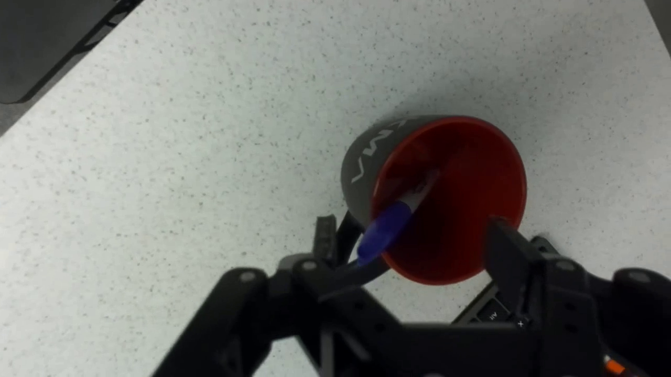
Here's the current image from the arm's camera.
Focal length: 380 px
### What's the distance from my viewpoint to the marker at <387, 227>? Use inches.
7.1 in

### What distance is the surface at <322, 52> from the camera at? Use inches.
9.7 in

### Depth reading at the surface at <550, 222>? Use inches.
12.9 in

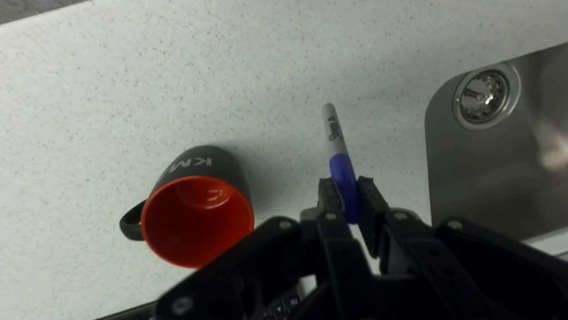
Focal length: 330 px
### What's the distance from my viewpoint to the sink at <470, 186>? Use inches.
18.0 in

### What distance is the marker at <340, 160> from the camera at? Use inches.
7.3 in

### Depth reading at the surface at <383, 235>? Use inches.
5.0 in

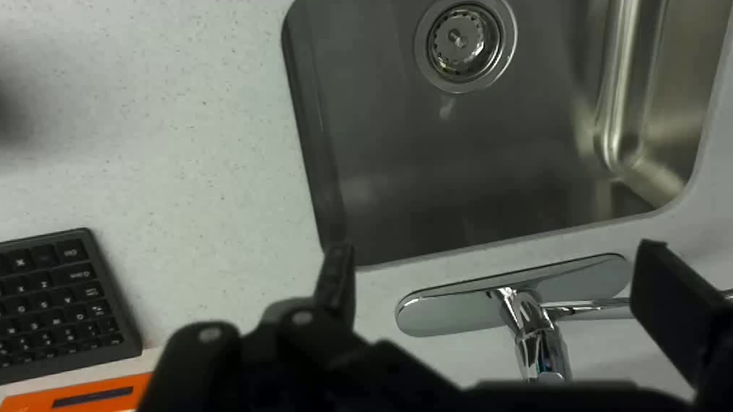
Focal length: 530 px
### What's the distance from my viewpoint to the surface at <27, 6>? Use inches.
14.1 in

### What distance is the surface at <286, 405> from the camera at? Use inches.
4.7 in

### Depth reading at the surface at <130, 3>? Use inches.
14.4 in

